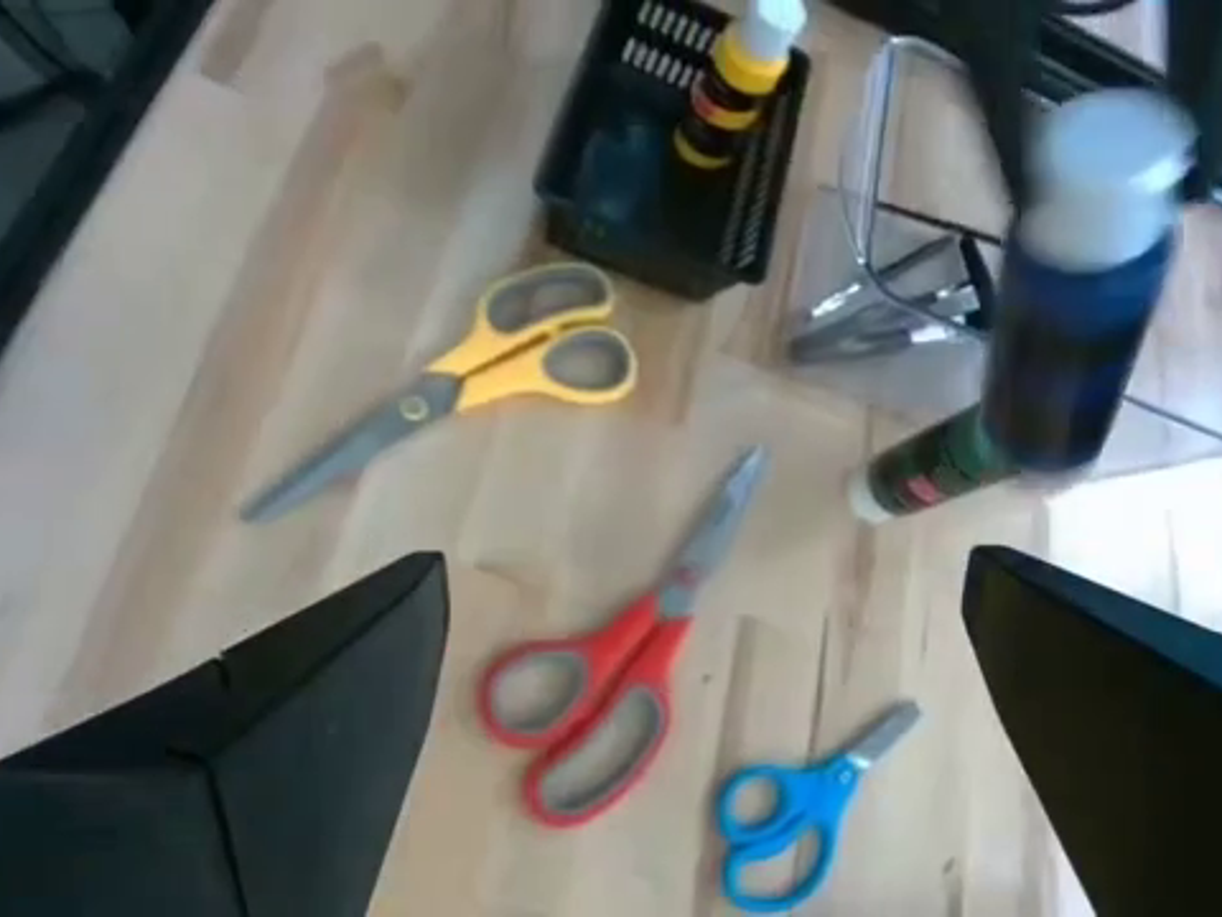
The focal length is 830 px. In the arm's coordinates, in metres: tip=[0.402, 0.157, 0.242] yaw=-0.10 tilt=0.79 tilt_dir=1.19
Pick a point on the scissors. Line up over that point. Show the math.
Scissors: at (538, 347)
Spot straight below the gripper: (507, 722)
Offset right in the picture ≈ 0.002 m
Offset up in the picture ≈ 0.164 m
Picture right, in the arm's axes = (cos(yaw), sin(yaw)) = (cos(-0.10), sin(-0.10)) = (0.995, -0.100)
Picture up, in the arm's axes = (-sin(yaw), cos(yaw)) = (0.100, 0.995)
Move = offset right × picture right + offset up × picture up = 0.002 × (0.995, -0.100) + 0.164 × (0.100, 0.995) = (0.018, 0.163) m
Target = tip + move = (0.402, 0.157) + (0.018, 0.163) = (0.420, 0.320) m
Distance to move = √(0.018² + 0.163²) = 0.164 m
Lined up before moving (within 0.02 m)? 0.164 ≥ 0.02, so no
